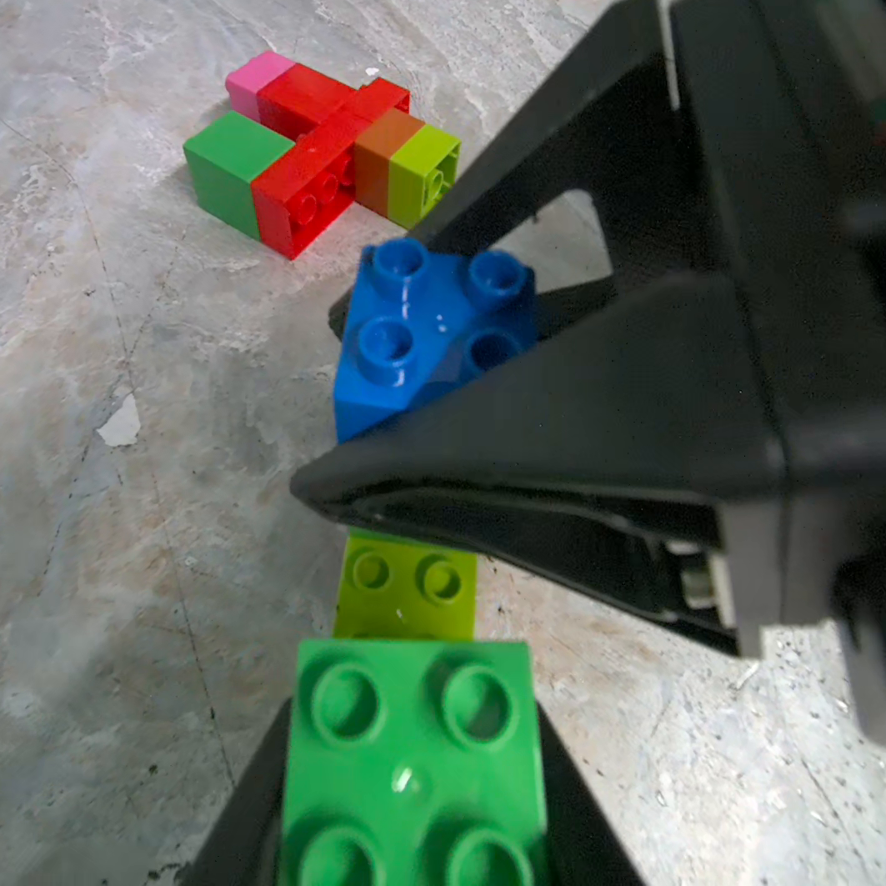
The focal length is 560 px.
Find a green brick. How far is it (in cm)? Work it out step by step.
Location: (411, 759)
Edges: (287, 762), (541, 762)
Span in pixels = 541 − 287 = 254 px
Physical span ≈ 3.1 cm
Distance from the camera = focal length × physical span ÷ span in pixels = 560 × 3.1 ÷ 254 = 6.8 cm
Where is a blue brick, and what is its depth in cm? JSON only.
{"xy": [429, 327], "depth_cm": 9.1}
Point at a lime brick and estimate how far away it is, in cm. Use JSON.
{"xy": [407, 582], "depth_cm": 11.5}
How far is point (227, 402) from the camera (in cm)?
21.9
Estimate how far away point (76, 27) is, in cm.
35.1
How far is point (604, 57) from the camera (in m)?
0.081
